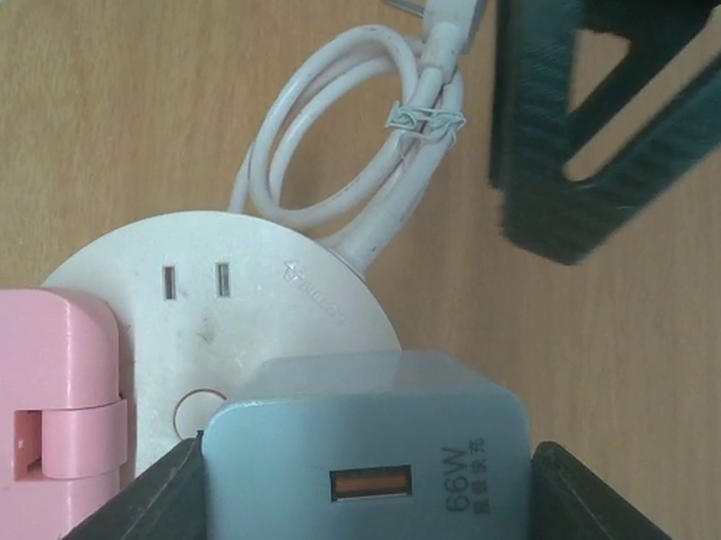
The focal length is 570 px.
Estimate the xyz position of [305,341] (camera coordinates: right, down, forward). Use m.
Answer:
(-0.013, 0.017, 0.133)

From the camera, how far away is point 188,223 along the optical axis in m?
0.134

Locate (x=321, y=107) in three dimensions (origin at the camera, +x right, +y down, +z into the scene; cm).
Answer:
(-1.6, -6.5, 22.9)

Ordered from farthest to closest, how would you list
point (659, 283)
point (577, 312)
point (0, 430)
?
point (659, 283)
point (577, 312)
point (0, 430)

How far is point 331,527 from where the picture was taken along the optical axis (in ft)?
0.275

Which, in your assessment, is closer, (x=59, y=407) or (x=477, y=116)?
(x=59, y=407)

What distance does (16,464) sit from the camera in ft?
0.383

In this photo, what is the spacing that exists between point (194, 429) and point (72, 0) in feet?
0.735

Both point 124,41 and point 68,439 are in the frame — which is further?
point 124,41

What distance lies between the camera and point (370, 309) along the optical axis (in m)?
0.135

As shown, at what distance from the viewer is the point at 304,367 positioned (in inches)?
4.54

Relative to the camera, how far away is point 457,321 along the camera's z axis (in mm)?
353

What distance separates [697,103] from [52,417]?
135mm

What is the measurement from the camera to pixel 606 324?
1.383 feet

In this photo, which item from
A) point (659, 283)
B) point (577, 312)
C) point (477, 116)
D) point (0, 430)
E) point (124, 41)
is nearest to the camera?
point (0, 430)

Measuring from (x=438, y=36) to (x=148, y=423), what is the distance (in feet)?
0.425

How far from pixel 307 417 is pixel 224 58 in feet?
0.830

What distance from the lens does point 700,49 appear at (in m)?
0.502

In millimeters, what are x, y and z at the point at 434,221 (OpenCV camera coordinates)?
(45, -30, 350)

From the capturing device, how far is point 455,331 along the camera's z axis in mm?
352

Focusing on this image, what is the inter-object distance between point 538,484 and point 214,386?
0.079 m

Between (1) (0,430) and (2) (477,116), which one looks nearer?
(1) (0,430)

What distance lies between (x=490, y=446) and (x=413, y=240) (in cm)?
26.1
